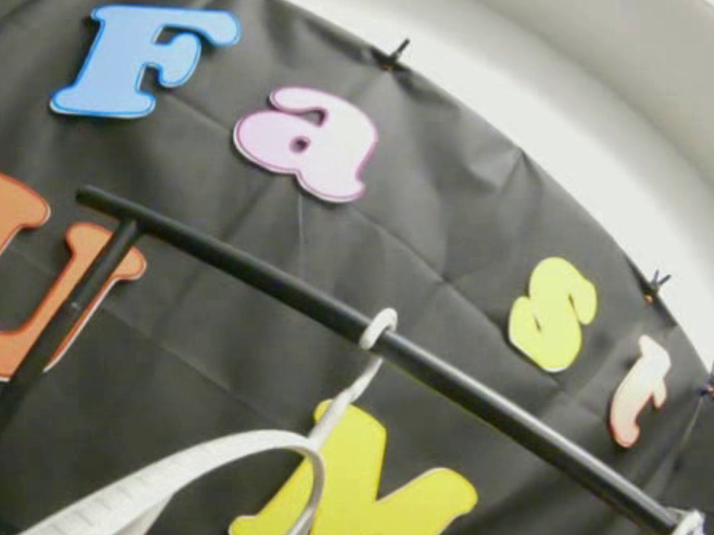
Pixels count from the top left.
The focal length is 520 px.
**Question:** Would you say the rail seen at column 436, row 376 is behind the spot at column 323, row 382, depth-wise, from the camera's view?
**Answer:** No.

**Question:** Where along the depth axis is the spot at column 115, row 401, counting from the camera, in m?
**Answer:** Approximately 0.561 m.

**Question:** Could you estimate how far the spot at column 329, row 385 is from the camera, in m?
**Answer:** Approximately 0.663 m.

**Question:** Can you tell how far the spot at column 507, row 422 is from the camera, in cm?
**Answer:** Approximately 23.3 cm.

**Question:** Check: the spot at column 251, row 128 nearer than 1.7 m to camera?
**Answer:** Yes.

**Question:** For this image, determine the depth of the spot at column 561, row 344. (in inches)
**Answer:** Approximately 32.7 in.

